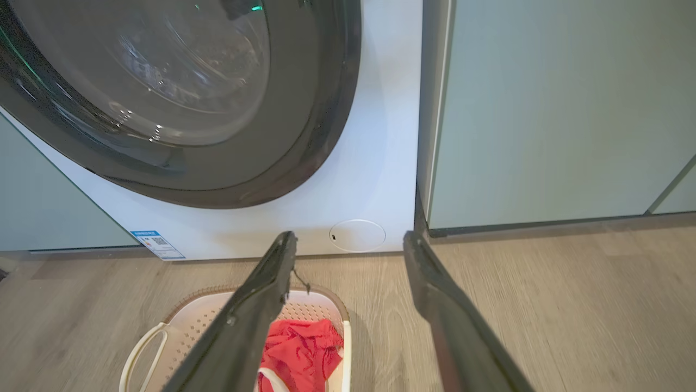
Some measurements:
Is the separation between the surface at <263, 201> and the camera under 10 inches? no
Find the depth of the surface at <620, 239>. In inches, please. roughly 21.6 inches
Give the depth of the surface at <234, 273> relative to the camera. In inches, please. roughly 24.8 inches
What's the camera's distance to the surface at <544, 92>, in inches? roughly 13.3 inches
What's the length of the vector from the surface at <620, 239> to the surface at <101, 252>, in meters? roughly 1.324 meters
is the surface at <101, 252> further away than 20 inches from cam yes
